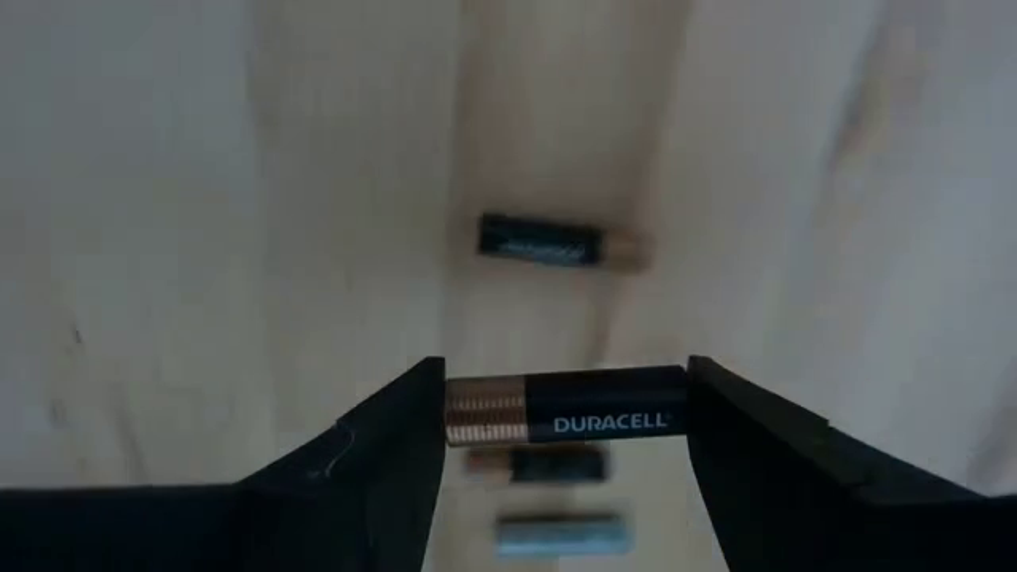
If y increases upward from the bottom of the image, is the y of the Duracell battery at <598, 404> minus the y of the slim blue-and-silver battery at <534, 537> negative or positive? positive
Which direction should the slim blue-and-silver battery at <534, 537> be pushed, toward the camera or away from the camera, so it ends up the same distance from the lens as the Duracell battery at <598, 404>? toward the camera
